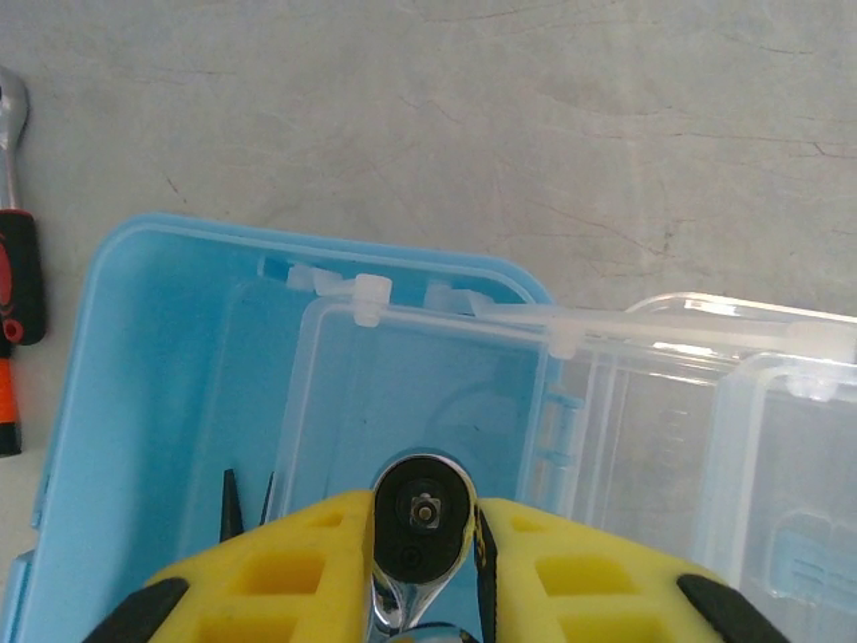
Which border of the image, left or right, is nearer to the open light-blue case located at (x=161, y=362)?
Left
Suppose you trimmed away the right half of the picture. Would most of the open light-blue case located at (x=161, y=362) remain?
Yes
